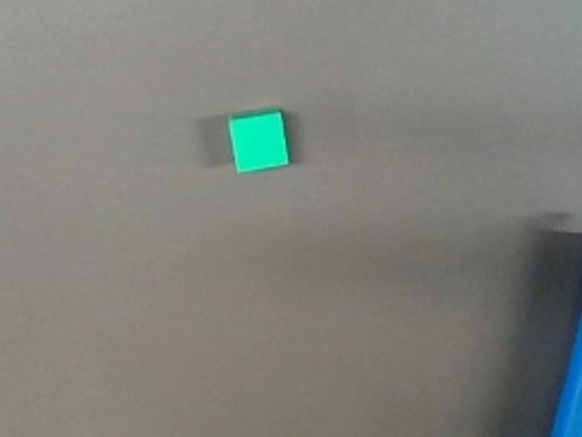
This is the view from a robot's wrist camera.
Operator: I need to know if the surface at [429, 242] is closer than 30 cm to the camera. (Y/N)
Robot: N
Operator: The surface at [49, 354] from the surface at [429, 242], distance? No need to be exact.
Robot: 29 cm
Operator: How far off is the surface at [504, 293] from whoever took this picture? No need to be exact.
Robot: 64 cm
